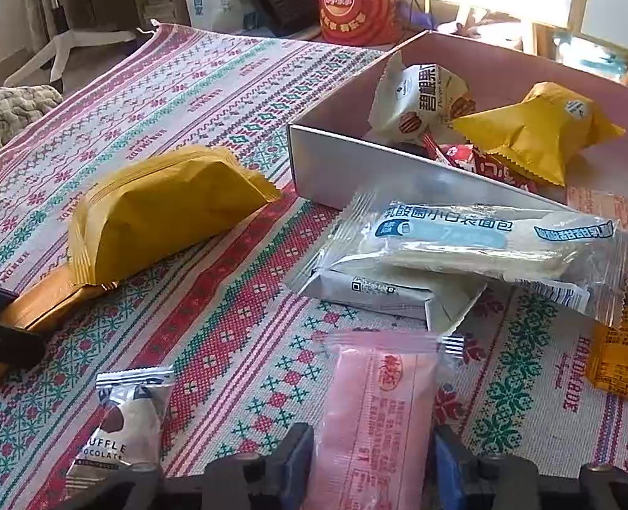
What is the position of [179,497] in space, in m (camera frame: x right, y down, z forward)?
(-0.027, 0.045, 0.079)

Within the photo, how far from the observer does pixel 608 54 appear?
0.932m

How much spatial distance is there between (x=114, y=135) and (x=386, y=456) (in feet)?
1.132

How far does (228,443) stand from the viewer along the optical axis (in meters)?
0.164

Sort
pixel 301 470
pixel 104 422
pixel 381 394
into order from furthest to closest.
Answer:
pixel 104 422 → pixel 381 394 → pixel 301 470

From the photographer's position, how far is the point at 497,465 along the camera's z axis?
8.5 centimetres

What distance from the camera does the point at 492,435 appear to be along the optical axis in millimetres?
155

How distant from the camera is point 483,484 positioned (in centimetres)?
8.5

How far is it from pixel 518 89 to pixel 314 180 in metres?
0.204

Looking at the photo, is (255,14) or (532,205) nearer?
(532,205)

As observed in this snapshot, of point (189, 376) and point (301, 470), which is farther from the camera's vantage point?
point (189, 376)

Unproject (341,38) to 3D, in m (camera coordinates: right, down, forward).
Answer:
(0.064, -0.654, 1.312)

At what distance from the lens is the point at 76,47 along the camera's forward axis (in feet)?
5.374

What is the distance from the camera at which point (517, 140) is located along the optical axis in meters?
0.239

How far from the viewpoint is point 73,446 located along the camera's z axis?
6.74 inches

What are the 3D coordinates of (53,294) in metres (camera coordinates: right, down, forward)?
(-0.136, 0.016, 0.219)

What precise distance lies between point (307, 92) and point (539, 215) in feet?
0.841

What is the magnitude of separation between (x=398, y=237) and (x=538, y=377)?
0.081 meters

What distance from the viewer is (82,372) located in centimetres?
20.0

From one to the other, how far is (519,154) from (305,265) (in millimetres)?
133

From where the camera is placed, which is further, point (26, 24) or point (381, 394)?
point (26, 24)

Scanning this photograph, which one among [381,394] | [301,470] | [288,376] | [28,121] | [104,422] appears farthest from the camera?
[28,121]

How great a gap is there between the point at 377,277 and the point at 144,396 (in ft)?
0.346
